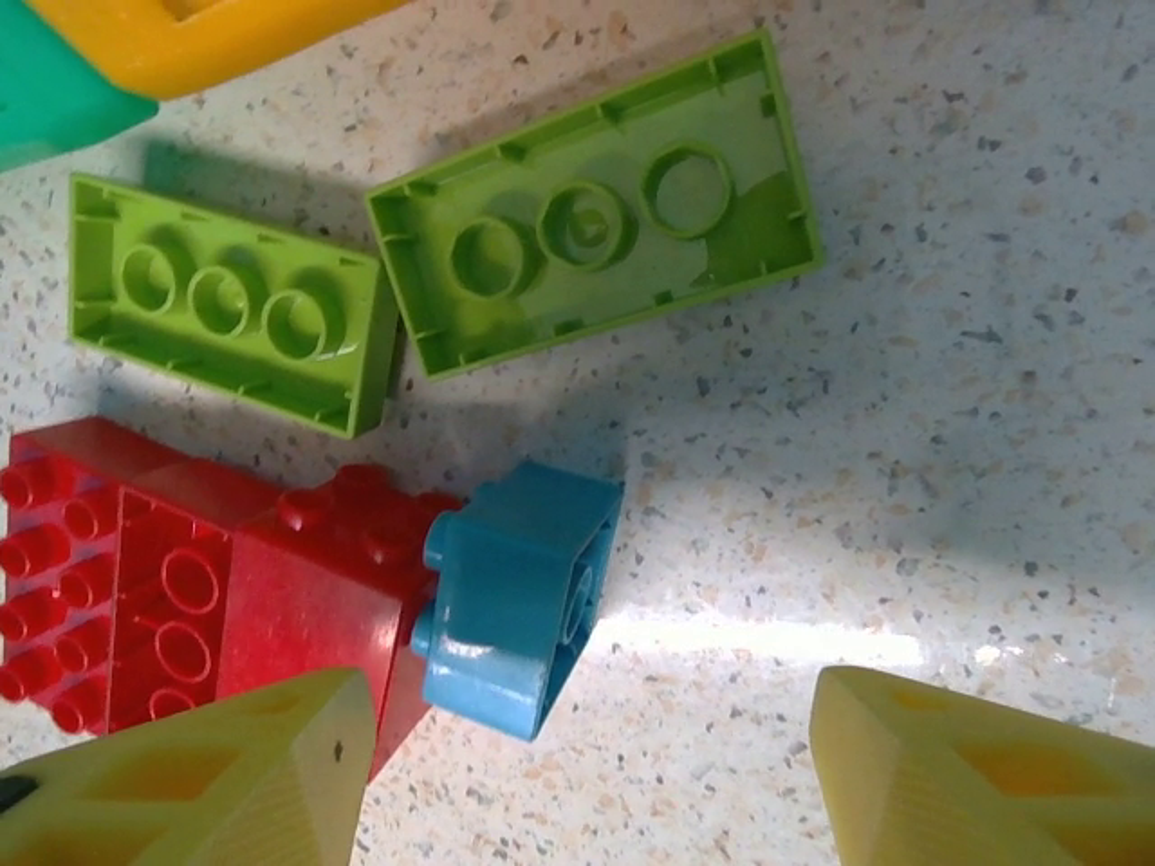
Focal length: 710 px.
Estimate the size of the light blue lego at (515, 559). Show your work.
True size ≈ 4.3 cm
Endpoints: (474, 721), (540, 465)
Size in pixels = √((540 − 474)² + (721 − 465)²) = 264 px
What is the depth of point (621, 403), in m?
0.12
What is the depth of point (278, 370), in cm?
13.1
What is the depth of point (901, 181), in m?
0.10
